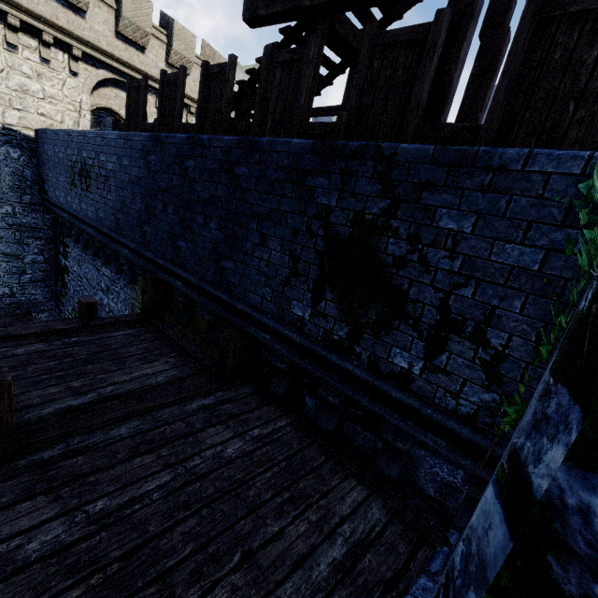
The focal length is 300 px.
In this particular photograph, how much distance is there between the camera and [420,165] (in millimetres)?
2949

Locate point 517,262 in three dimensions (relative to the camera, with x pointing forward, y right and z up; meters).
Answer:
(2.53, 1.85, 0.31)

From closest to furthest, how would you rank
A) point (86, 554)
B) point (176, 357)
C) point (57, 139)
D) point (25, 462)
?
point (86, 554), point (25, 462), point (176, 357), point (57, 139)

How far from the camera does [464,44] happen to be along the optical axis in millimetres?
3889

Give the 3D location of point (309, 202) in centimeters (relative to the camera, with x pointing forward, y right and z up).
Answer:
(384, 14, 124)

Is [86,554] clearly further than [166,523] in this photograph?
No

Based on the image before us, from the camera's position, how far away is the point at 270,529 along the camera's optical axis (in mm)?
3020

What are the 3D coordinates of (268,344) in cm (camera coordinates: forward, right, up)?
(464, -47, -70)

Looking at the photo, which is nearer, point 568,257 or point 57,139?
point 568,257

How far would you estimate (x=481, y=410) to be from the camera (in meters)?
2.79

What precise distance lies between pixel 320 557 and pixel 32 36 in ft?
60.2

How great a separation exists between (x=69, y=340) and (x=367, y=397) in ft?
17.8

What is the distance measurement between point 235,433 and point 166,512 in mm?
1290

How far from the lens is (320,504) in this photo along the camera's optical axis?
3402 millimetres

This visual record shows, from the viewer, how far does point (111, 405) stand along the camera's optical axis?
422cm

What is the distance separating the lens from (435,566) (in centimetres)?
298

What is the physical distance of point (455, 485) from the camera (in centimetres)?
348

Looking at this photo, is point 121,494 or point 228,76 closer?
point 121,494

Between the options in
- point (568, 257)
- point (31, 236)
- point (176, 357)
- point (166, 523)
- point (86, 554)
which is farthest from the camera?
point (31, 236)

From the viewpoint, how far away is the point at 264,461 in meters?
3.80

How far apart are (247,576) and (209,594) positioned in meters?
0.32

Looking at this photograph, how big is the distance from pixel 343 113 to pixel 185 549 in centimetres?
553

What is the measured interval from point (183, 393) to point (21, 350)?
288 cm
